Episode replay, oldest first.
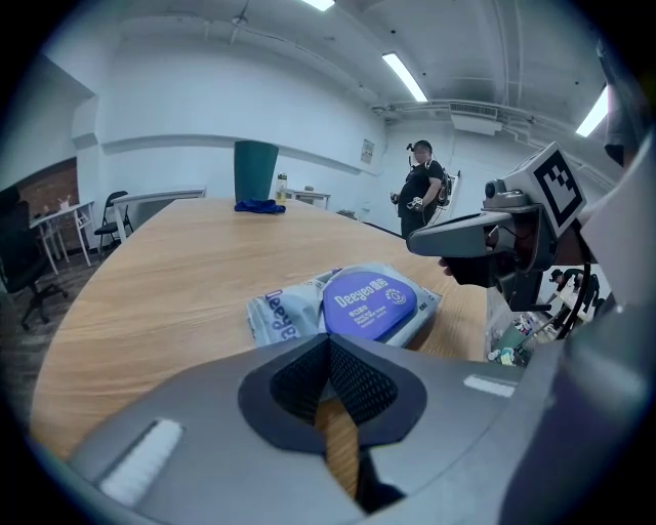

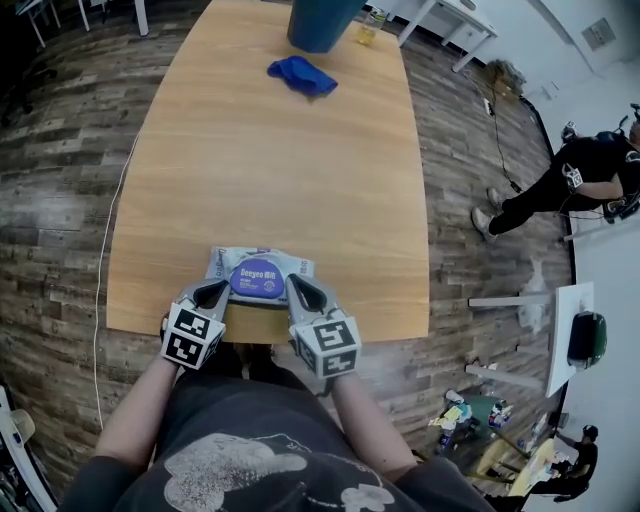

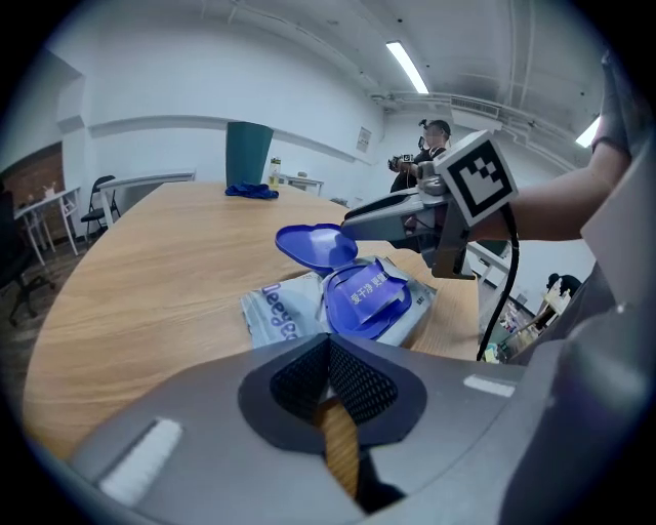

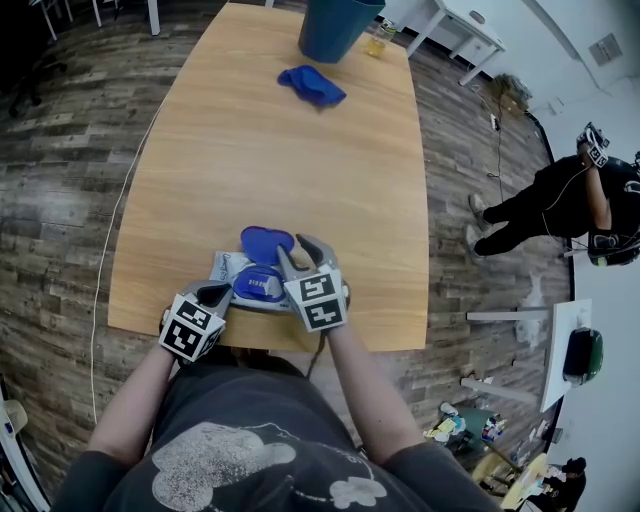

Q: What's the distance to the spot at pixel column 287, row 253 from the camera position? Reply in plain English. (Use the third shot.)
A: Somewhere near 15.4 centimeters.
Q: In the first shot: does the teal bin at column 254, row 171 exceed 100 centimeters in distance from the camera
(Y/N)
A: N
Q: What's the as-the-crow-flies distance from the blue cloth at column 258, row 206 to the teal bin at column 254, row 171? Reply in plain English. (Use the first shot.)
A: Roughly 20.6 centimeters in a straight line.
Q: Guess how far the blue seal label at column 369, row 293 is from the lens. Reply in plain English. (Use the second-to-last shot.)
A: Close to 13.5 centimeters.
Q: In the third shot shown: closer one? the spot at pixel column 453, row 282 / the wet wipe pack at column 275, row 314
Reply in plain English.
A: Should be the wet wipe pack at column 275, row 314.
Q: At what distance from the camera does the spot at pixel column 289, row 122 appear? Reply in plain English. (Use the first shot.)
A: Maybe 205.6 centimeters.
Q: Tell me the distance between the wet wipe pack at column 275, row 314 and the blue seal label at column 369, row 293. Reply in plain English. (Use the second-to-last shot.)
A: Approximately 8.2 centimeters.
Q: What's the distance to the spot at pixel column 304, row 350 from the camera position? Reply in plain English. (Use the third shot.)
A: Looks like 8.5 centimeters.
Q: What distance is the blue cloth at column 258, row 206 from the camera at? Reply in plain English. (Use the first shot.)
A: That's 52.9 centimeters.
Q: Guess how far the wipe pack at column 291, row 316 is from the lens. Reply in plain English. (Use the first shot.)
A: It's 11.9 centimeters away.
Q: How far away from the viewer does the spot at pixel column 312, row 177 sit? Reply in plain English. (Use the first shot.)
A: It's roughly 288.6 centimeters from the lens.
